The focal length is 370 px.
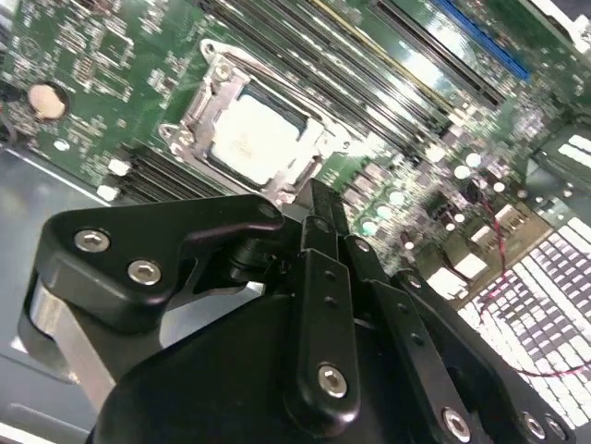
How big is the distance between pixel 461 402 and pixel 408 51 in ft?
0.595

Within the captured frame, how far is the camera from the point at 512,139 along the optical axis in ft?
0.715

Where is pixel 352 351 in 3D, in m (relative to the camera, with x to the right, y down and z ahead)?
(0.011, 0.026, 0.071)

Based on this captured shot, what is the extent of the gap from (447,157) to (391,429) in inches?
7.54

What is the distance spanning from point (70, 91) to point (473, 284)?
277mm

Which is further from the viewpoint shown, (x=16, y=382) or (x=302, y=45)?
(x=302, y=45)

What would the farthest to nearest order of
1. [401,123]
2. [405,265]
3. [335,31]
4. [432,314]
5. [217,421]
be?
[405,265] > [401,123] > [335,31] > [432,314] > [217,421]

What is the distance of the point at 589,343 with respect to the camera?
160 millimetres

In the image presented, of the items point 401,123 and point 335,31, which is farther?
point 401,123

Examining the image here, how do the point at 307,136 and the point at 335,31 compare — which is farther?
the point at 307,136

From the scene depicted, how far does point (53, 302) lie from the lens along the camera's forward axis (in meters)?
0.069

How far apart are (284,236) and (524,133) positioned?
18.1 centimetres

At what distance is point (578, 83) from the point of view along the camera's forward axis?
15.6 centimetres

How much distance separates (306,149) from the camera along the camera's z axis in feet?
0.723

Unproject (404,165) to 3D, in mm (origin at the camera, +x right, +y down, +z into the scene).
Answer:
(70, -34, 229)

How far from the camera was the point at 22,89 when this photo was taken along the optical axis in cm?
21.7

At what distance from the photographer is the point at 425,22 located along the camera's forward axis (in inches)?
7.48

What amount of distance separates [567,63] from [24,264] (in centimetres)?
26.2

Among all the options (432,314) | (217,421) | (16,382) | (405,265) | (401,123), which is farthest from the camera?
(405,265)

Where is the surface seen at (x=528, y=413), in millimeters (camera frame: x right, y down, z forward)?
(52, 43, 80)

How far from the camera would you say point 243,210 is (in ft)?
0.351

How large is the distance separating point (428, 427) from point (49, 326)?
2.92 inches

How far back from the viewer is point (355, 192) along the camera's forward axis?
0.233 metres
